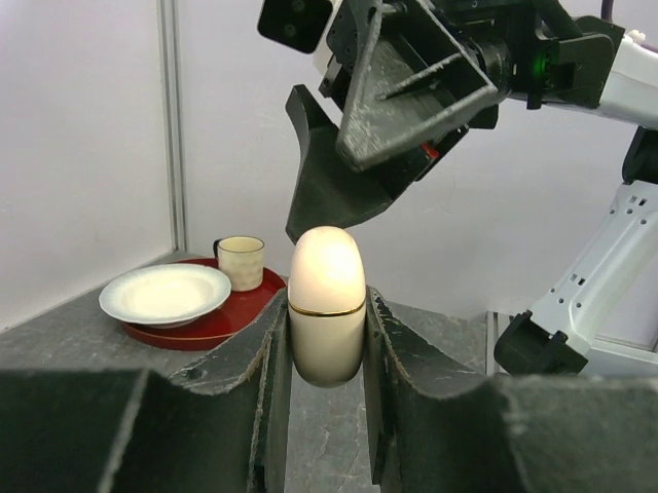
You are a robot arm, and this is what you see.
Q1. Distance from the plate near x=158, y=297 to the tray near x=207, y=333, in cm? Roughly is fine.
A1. 13 cm

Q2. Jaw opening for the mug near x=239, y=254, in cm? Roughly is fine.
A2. 8 cm

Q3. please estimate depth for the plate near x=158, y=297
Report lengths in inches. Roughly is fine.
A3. 28 in

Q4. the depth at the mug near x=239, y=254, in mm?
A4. 742 mm

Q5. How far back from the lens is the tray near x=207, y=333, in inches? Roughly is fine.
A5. 25 in

